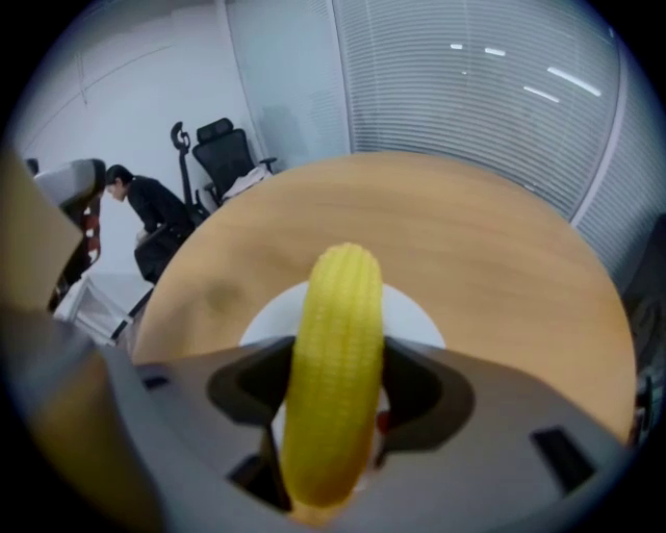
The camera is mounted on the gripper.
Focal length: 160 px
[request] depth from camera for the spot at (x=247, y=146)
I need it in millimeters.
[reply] Approx. 1178 mm.
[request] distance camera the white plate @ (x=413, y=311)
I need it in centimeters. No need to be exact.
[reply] Approx. 10 cm.
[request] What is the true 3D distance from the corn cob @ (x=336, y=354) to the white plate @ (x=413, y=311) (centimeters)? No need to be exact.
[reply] Approx. 7 cm.
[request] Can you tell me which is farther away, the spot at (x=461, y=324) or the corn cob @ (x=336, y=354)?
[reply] The spot at (x=461, y=324).
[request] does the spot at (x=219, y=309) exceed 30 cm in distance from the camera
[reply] No.
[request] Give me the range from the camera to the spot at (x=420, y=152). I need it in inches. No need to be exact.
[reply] Approx. 21 in.
